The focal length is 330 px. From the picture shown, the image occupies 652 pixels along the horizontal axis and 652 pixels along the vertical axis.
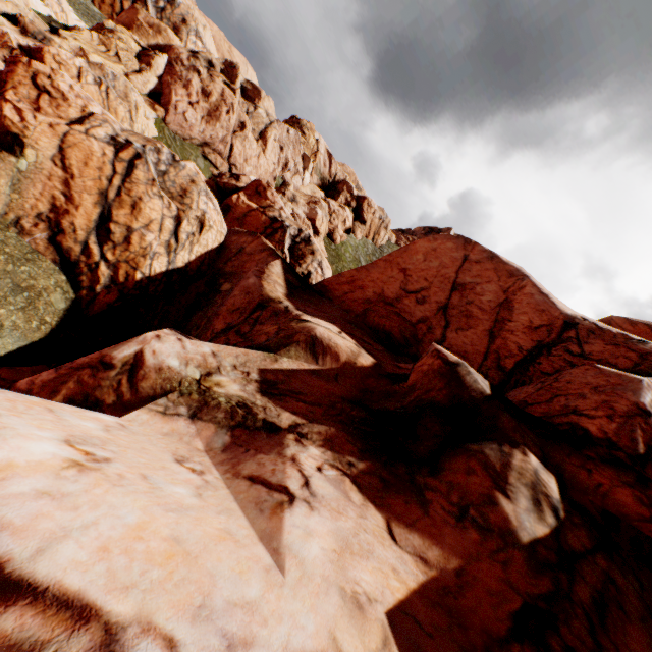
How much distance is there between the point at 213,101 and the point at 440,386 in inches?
1237

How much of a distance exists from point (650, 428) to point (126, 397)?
15.0 metres

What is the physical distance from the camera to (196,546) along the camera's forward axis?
12.9ft

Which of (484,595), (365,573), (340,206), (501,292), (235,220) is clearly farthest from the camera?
(340,206)

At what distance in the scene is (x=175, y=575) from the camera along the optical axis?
3461 millimetres

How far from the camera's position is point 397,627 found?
4383 mm

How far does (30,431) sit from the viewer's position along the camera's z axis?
14.2 feet

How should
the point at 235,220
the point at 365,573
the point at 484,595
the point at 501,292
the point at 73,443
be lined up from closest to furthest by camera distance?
1. the point at 73,443
2. the point at 365,573
3. the point at 484,595
4. the point at 501,292
5. the point at 235,220

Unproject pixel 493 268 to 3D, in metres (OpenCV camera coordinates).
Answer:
(11.40, -3.91, 22.17)

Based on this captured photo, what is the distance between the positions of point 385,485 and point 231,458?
357 cm

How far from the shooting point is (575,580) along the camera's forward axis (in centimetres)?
606

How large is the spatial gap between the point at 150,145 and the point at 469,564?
72.9ft

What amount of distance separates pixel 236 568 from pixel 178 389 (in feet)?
18.8

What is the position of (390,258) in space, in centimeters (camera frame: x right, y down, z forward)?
(501, -525, 2525)

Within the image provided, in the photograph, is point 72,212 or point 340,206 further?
point 340,206

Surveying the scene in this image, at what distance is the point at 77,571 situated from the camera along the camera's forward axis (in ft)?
9.82

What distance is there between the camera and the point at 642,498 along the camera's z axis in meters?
8.30

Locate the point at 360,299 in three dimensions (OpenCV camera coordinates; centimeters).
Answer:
(252, -199, 2403)

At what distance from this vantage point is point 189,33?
69688mm

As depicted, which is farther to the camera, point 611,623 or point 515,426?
point 515,426

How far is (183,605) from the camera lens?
3.21m

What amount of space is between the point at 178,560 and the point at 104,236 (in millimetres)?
16724

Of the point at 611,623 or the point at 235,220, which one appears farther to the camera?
the point at 235,220
